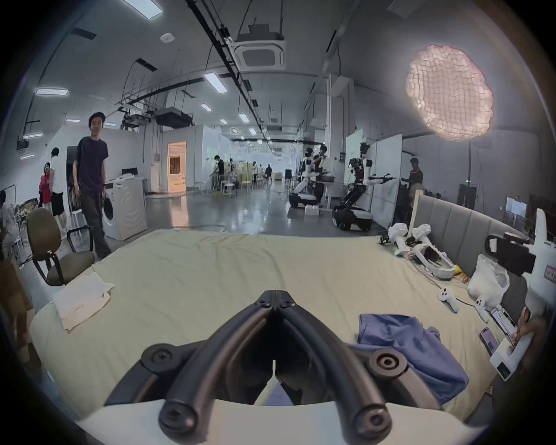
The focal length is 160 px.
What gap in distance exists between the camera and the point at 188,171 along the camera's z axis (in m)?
6.09

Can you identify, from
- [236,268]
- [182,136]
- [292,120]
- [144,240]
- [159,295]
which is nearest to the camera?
[159,295]

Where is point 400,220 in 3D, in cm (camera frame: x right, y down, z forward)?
(271.0, -6.5, 302.1)

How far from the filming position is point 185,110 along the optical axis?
16.580 ft

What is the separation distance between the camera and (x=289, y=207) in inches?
164.23

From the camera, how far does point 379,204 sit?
2.90 metres

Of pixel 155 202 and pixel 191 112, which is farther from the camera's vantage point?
pixel 191 112

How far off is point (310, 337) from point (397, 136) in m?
3.27

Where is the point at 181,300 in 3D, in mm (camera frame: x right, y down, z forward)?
(-307, 247, 423)

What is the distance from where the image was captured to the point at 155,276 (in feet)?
1.67

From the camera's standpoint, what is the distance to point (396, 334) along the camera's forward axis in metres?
0.31

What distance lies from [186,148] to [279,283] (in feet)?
24.21

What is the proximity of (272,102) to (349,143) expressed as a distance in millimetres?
4397

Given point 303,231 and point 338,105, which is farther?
point 338,105

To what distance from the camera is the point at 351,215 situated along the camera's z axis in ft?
8.24

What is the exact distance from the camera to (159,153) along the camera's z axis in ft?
18.30

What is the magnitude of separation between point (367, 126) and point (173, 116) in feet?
25.78

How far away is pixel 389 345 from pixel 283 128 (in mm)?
7901

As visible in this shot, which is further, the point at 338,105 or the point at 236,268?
the point at 338,105

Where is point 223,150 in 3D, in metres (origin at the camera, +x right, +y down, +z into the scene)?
(-2.451, -3.231, 6.576)

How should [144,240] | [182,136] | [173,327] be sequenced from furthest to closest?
[182,136] → [144,240] → [173,327]

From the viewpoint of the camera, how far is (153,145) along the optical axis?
200.15 inches

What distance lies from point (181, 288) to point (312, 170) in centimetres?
385.6
